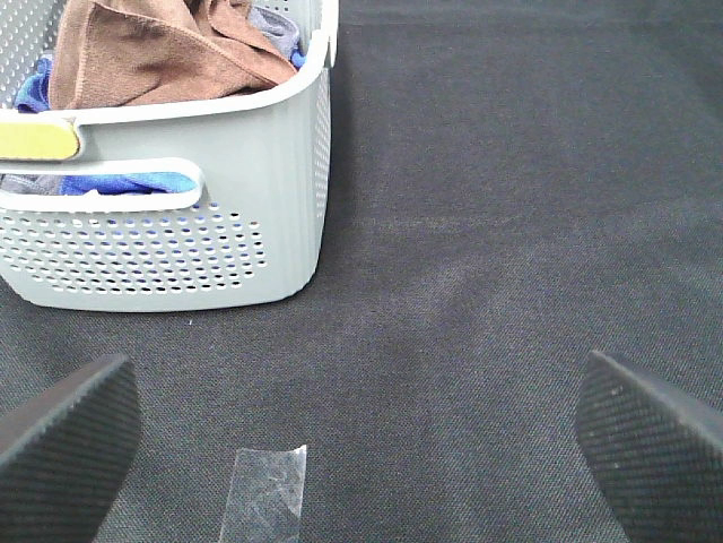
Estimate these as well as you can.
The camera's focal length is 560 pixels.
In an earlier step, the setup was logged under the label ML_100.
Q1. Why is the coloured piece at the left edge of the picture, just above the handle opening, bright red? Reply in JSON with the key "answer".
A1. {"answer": "That piece is not red; it is yellow."}

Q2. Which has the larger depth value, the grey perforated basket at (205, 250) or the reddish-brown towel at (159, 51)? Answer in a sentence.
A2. Seen from the camera, of the grey perforated basket at (205, 250) and the reddish-brown towel at (159, 51) the further one is the reddish-brown towel.

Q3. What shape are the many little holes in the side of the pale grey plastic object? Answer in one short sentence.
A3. The little holes are round.

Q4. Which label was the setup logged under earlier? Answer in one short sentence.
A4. The setup was logged under the label ML_100.

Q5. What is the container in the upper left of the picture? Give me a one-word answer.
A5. Basket

